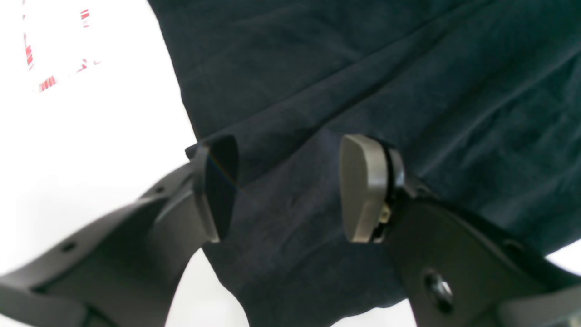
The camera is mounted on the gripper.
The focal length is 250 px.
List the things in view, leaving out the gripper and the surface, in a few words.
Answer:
dark, wrinkled cloth; small red markings at the upper left
Depth-wise, pixel (26, 131) or pixel (368, 296): which comes first? Format: JSON
Answer:
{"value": "pixel (368, 296)"}
In this image, which is closer: the point at pixel (362, 67) or pixel (238, 312)? Format: JSON
Answer:
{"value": "point at pixel (362, 67)"}
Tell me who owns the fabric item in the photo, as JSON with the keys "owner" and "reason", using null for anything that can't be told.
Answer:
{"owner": null, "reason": "The photo doesn't show who owns the fabric."}
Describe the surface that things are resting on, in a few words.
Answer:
a plain white surface
Which is farther out, pixel (73, 78) or pixel (421, 224)? Format: JSON
Answer:
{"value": "pixel (73, 78)"}
Which is the more distant of pixel (528, 14) and pixel (460, 282)? Format: JSON
Answer:
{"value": "pixel (528, 14)"}
